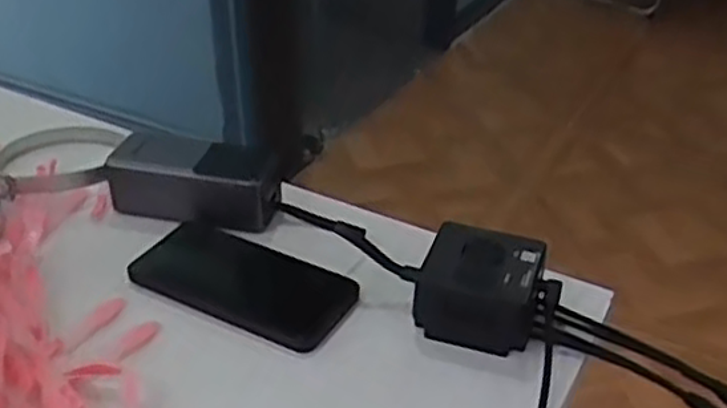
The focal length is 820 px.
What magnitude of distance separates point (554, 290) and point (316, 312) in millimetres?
169

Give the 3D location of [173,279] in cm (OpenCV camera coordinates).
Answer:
(-13.7, 5.5, 60.2)

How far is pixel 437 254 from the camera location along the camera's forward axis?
0.568 meters

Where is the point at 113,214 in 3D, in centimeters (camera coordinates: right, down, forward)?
(-20.2, 0.9, 67.9)

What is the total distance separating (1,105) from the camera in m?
0.836

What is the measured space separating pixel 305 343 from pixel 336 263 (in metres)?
0.073

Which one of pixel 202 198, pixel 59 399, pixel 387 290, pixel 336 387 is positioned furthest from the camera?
pixel 202 198

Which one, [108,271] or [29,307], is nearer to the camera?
[29,307]

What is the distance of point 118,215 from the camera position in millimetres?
678

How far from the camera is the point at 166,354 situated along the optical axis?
55.0 cm

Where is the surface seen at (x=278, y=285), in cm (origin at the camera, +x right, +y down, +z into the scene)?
(-6.2, 6.0, 60.8)

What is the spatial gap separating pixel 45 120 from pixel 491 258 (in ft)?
1.580

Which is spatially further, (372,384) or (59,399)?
(372,384)

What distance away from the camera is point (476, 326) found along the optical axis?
55.2 centimetres

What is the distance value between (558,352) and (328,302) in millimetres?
166

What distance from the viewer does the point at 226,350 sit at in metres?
0.552

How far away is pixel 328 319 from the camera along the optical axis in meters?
0.585

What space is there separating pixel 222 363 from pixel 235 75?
4.479 feet

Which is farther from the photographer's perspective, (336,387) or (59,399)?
(336,387)

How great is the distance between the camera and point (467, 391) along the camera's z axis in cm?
52.8

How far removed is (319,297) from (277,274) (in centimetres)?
4.1

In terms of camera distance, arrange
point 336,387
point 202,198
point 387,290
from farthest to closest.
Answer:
point 202,198 > point 387,290 > point 336,387

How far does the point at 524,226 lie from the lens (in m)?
1.938
